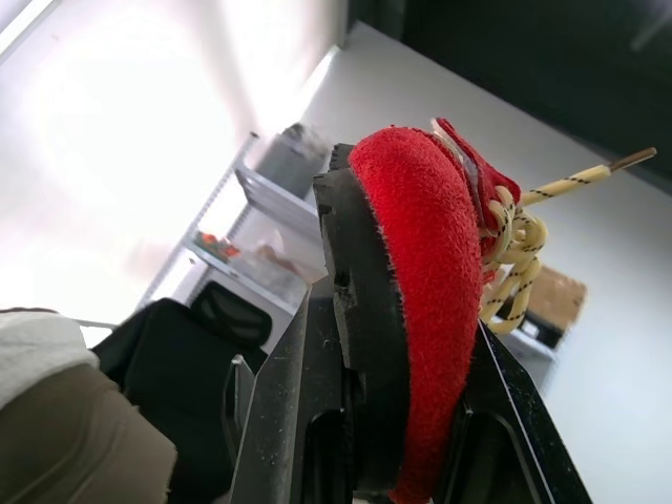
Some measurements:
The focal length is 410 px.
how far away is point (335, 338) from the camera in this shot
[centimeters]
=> 6.6
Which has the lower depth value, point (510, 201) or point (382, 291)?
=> point (382, 291)
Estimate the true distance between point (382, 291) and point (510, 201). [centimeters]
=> 5.0
